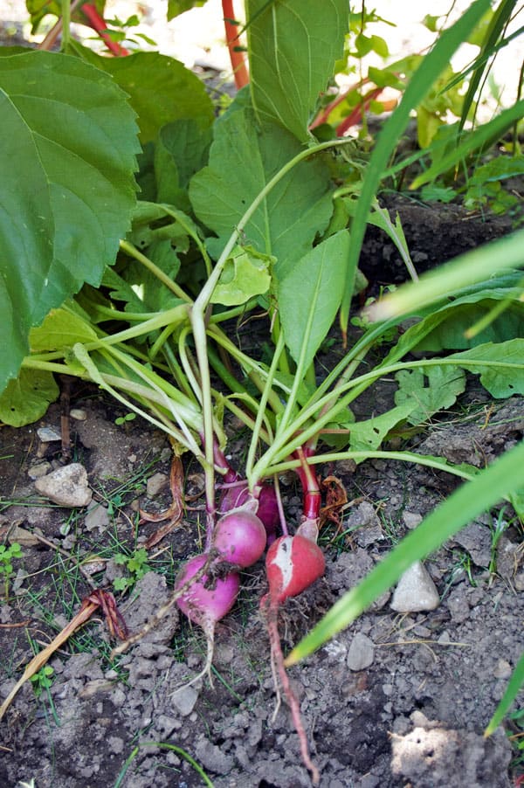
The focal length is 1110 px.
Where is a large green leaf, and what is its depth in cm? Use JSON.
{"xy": [249, 179], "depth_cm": 70.2}
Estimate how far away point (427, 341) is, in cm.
65.5
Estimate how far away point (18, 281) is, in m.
0.60
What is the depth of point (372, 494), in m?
0.63
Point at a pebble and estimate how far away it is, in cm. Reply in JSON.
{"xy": [66, 486], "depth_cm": 64.2}
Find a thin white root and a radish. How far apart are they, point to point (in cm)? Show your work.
Thin white root: pixel (205, 667), depth ~ 55.2 cm
Radish: pixel (206, 600), depth ~ 57.1 cm
Difference in the image plane ~ 2.9 cm
Depth difference = 57.1 - 55.2 = 1.9 cm
Distance = sqrt(difference in the image plane**2 + depth difference**2) = sqrt(2.9**2 + 1.9**2) = 3.5 cm
